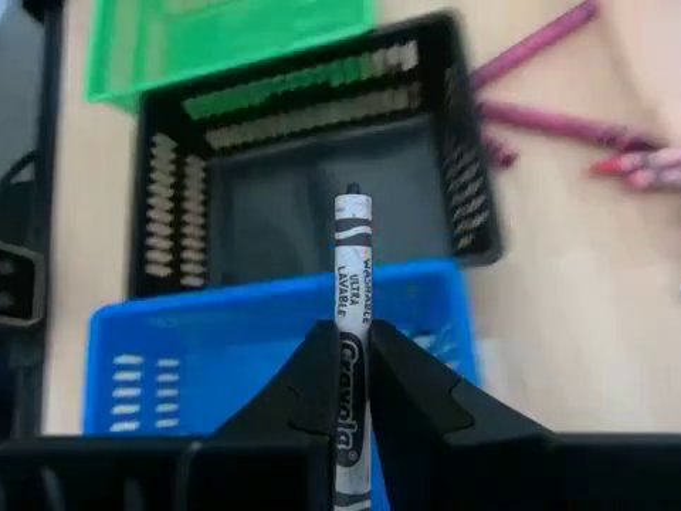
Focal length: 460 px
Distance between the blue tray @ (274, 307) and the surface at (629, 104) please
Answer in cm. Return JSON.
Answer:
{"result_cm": 18.9}
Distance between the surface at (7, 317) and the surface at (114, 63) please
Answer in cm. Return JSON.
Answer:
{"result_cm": 14.9}
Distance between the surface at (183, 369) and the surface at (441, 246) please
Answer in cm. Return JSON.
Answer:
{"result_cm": 14.0}
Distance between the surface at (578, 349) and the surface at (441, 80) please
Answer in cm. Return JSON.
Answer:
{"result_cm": 13.2}
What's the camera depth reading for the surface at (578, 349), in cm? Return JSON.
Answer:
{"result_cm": 19.5}
